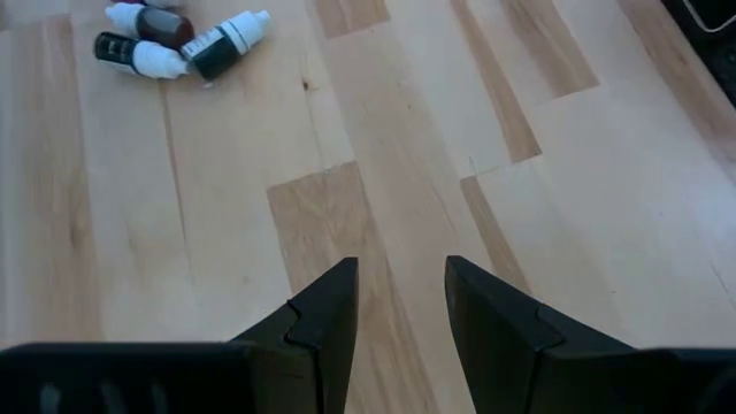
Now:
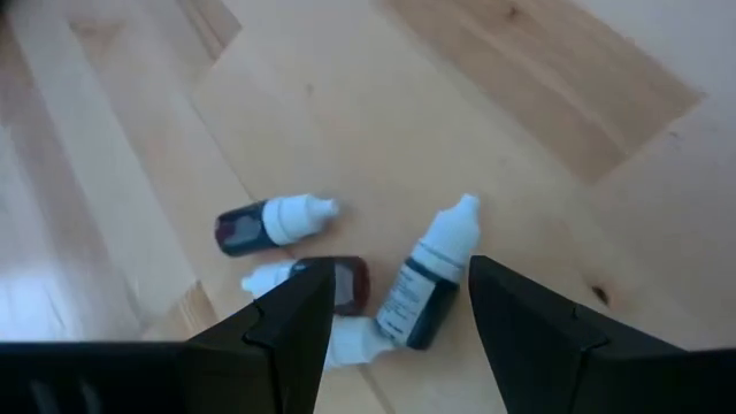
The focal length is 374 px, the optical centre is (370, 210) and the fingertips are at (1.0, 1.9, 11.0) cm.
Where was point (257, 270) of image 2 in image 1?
[116, 4]
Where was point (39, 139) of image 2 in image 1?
out of view
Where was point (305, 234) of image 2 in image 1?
out of view
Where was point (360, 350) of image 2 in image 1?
[164, 61]
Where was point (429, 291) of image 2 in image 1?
[218, 37]
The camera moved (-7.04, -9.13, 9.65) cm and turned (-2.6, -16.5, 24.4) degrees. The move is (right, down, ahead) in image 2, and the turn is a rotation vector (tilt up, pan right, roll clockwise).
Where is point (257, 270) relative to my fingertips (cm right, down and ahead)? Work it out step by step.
Match in image 1: (116, 4)
Lens distortion: small
Corrected for the turn = (116, 4) rotated by (2.6, 16.5, -24.4) degrees = (192, 103)
Parallax in y = 103 - 270 = -167 px
Pixels from centre = 103 - 210 = -107 px
Depth = (focal length * move down - pixels from centre * move ahead) / parallax = (374 * (-9.13) - (-107) * 9.65) / (-167) = (-3414.62 - (-1032.55)) / (-167) = -2382.07 / (-167) = 14.3 cm
Right of the camera = (x - centre x) * depth / focal length = (257 - 370) * 14.3 / 374 = -4.3 cm
Down from the camera = (y - centre y) * depth / focal length = (270 - 210) * 14.3 / 374 = 2.3 cm
Offset = (right, down, depth) - fingertips = (-4.3, 2.3, 14.3) - (1.0, 1.9, 11.0) = (-5.3, 0.4, 3.3) cm
Between the fingers? no
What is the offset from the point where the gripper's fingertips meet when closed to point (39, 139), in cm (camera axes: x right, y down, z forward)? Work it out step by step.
Match in image 1: out of view, so can't triangulate
Depth ~ 23.3 cm
Right of the camera ~ -20.9 cm
Down from the camera ~ -4.5 cm
Offset = (right, down, depth) - fingertips = (-20.9, -4.5, 23.3) - (1.0, 1.9, 11.0) = (-21.9, -6.4, 12.3) cm
Between the fingers? no
